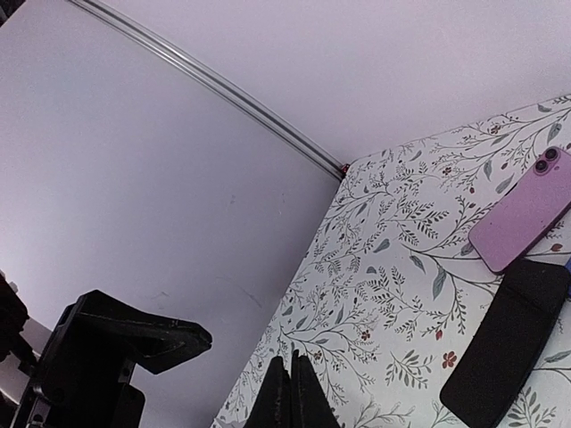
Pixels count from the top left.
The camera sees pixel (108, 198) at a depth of 54 cm.
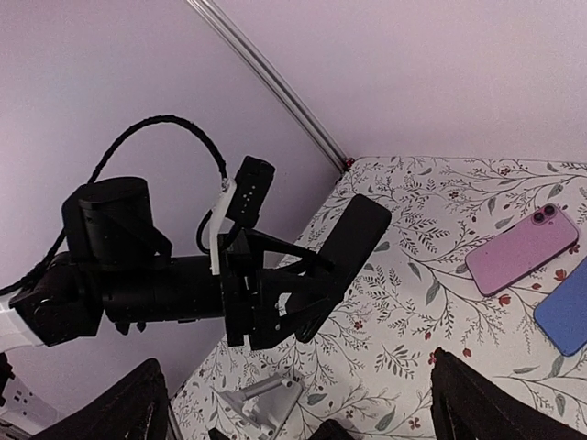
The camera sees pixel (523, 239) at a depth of 31 cm.
